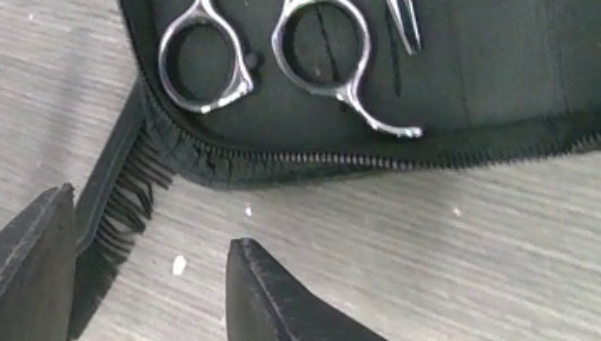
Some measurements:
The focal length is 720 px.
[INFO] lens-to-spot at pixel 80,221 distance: 22.6cm
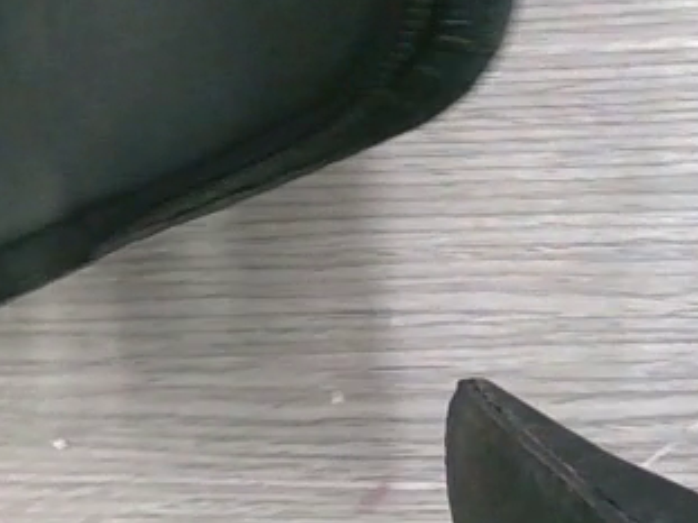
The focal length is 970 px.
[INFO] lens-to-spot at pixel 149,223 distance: 16.9cm
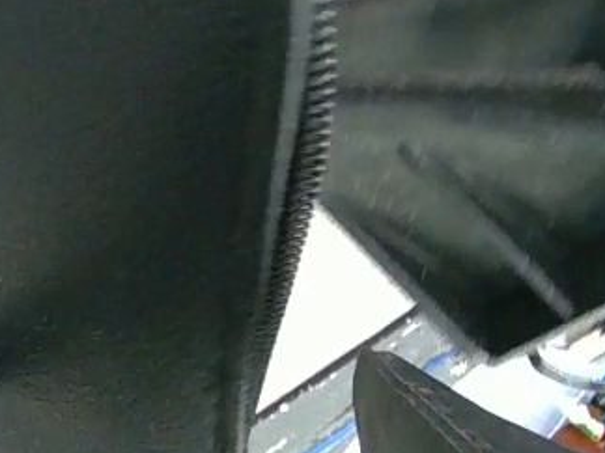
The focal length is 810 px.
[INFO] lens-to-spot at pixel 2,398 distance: 14.7cm
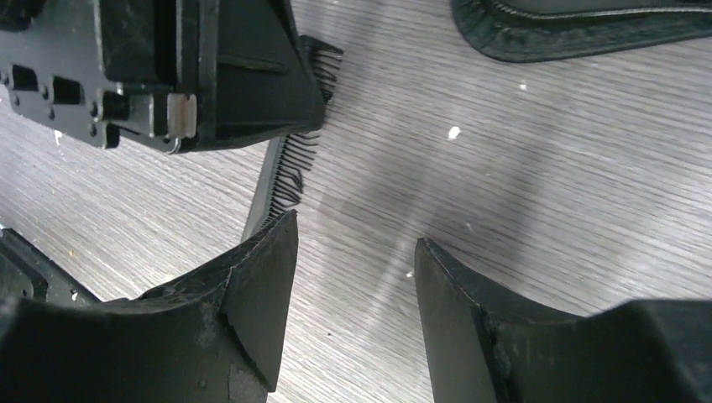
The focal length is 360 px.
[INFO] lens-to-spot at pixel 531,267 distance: 13.6cm
